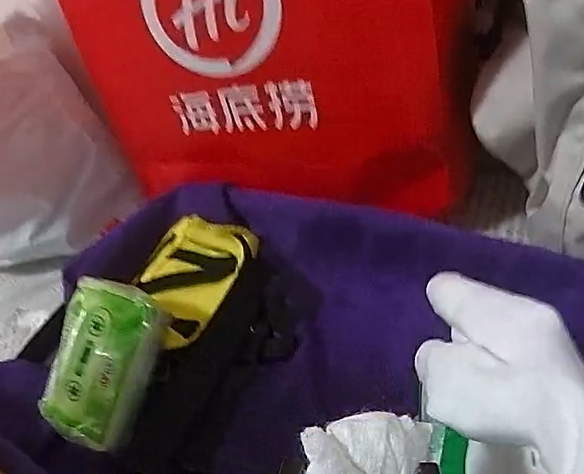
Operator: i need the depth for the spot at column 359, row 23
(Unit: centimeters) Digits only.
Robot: 24.3
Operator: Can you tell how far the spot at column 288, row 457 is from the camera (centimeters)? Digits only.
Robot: 21.3
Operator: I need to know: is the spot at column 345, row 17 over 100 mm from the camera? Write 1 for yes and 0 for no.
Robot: 1
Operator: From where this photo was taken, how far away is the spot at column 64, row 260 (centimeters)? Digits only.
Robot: 40.3
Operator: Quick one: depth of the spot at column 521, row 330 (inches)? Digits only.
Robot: 6.0
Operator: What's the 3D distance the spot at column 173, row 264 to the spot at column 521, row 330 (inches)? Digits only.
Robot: 8.4
